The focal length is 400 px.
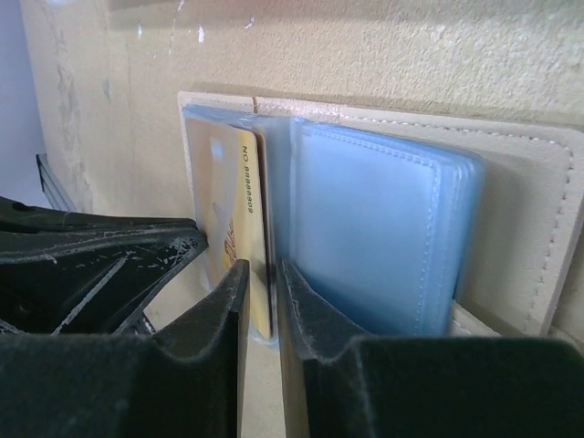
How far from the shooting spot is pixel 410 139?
0.102 meters

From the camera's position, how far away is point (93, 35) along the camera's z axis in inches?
10.99

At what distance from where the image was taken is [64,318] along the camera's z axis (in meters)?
0.168

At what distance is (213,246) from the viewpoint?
0.182m

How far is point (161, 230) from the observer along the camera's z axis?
17.5 centimetres

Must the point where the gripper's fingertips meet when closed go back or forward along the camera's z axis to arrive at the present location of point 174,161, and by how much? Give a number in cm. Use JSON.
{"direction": "forward", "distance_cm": 6.8}

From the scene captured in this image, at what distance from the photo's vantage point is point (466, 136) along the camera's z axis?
9.2 centimetres

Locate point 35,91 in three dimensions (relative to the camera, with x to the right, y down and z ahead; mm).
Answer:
(-383, -190, 565)

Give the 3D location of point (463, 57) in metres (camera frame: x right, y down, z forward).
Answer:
(0.037, -0.035, 0.089)

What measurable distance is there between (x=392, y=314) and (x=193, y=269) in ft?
0.481

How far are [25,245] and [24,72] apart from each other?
0.535 m

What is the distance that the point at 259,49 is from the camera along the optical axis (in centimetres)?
14.1

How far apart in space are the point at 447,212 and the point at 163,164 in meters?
0.181

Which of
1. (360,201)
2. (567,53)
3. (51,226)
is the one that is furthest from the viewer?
(51,226)

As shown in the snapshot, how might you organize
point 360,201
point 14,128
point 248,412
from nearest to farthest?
point 360,201, point 248,412, point 14,128

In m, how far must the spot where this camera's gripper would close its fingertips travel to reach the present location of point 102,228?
0.076

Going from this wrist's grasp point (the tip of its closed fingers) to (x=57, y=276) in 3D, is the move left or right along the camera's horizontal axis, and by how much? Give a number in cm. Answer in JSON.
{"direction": "left", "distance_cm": 8.7}

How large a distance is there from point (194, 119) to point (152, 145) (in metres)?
0.080

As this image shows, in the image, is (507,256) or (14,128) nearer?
(507,256)

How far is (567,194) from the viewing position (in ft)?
0.261

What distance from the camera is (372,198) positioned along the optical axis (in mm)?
106

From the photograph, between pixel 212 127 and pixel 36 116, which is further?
pixel 36 116

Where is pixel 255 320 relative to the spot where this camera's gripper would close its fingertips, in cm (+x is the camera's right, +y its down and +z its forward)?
(-0.5, 2.6, 1.9)

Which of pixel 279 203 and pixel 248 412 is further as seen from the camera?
pixel 248 412

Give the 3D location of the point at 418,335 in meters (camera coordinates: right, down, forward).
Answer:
(0.032, 0.030, 0.103)

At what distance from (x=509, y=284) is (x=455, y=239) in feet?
0.051

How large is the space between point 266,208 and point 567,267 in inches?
3.42
